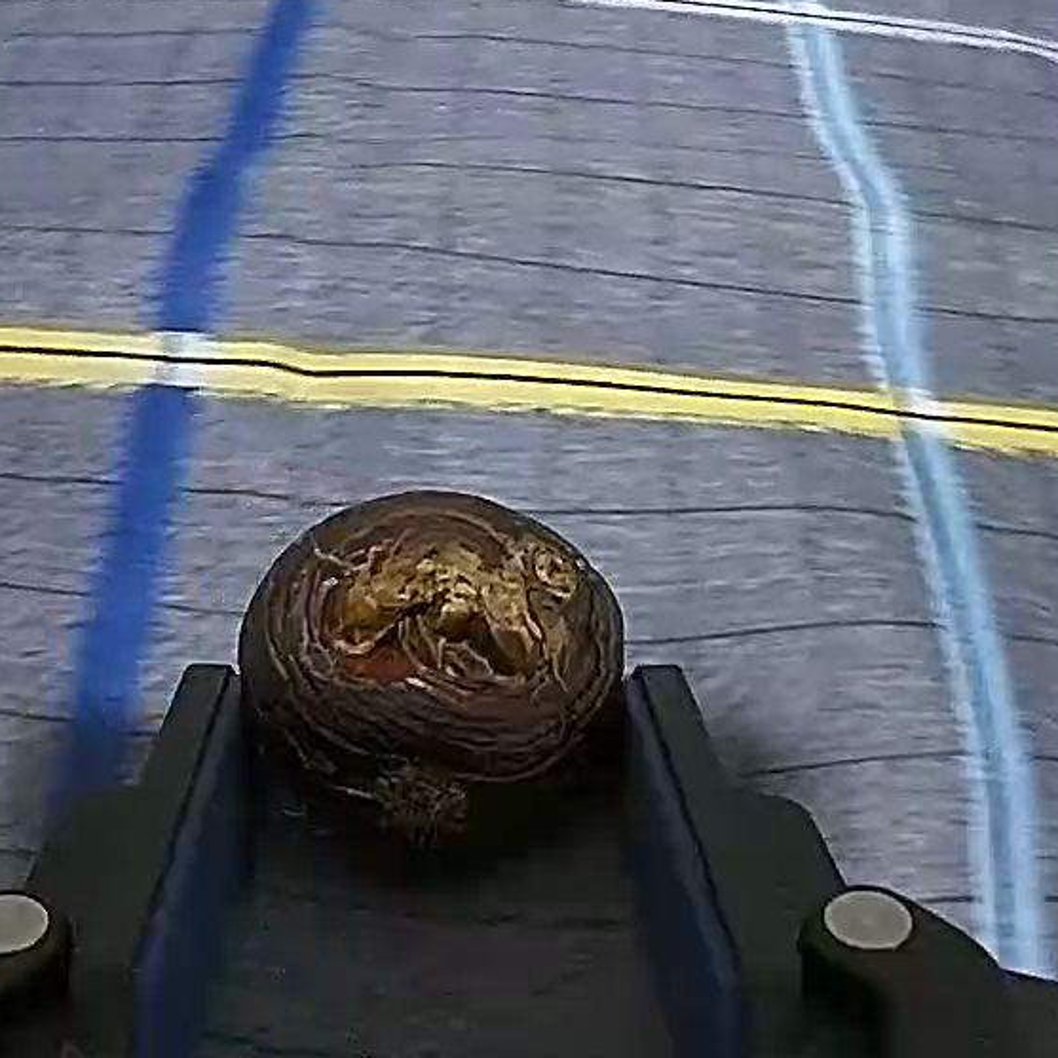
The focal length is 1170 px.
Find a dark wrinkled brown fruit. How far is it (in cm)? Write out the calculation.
Position in the image: (430, 654)
Edges: (277, 558), (582, 751)
Span in pixels = √((582 - 277)² + (751 - 558)²) = 361 px
True span ≈ 3.5 cm
Distance = focal length · true span / span in pixels = 1170 · 3.5 / 361 = 11.3 cm
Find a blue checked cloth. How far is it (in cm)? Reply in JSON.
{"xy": [629, 179], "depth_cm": 18.6}
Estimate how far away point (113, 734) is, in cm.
12.7
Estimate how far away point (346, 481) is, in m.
0.148
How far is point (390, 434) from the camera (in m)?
0.153
